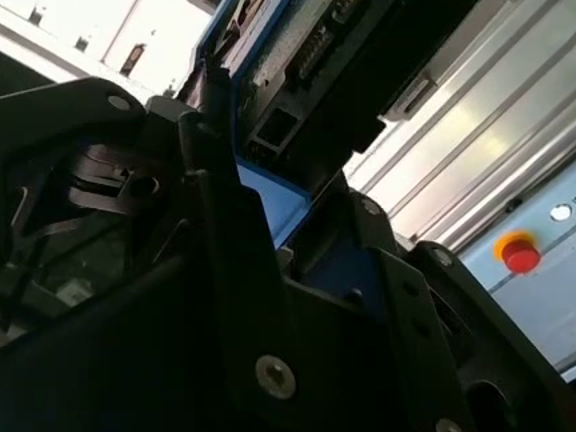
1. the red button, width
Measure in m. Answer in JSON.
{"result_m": 0.028}
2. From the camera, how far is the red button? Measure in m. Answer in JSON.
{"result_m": 0.459}
